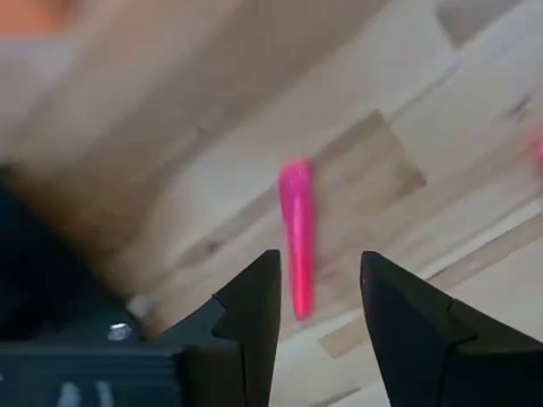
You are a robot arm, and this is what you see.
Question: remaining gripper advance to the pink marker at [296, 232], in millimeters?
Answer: 72 mm

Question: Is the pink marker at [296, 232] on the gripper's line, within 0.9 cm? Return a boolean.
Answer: false

